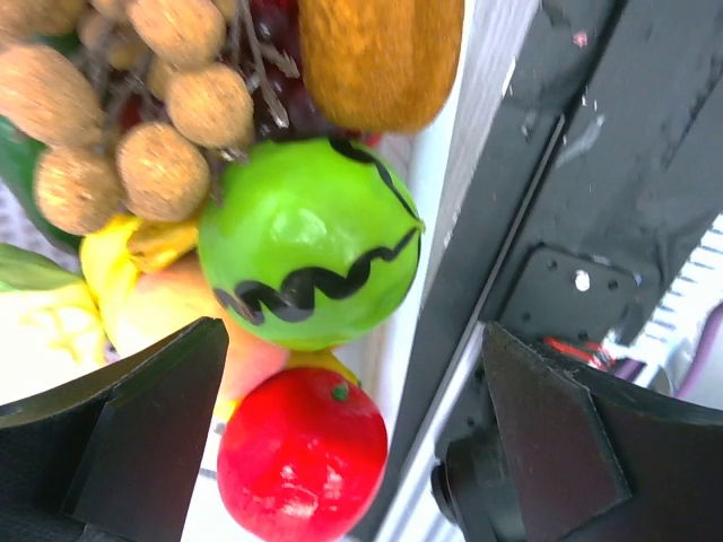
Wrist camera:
What's the distance to the surface at (99, 497) from the camera position? No need to be exact. About 0.08 m.
Could you estimate how far the surface at (513, 459) is from the camera? No need to be exact. About 0.12 m.
Camera distance of the surface at (191, 200)? No need to be exact. About 0.13 m.
Is it the case that the surface at (15, 116) lies farther from the camera than the surface at (423, 304)? No.
